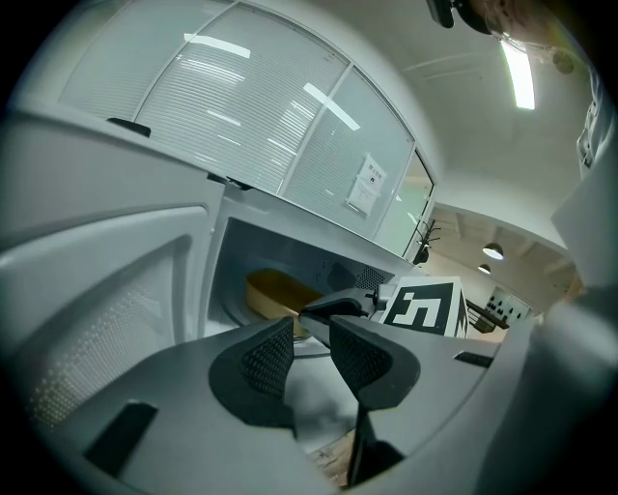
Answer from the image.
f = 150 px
Nearer to camera: the spot at pixel 266,213, or the spot at pixel 281,288?

the spot at pixel 266,213

What is the distance between the camera and the spot at pixel 360,164 in inches?

42.8 inches

how far away is the spot at pixel 406,247 from the camera in this shot
I need it in inches.

77.9 inches

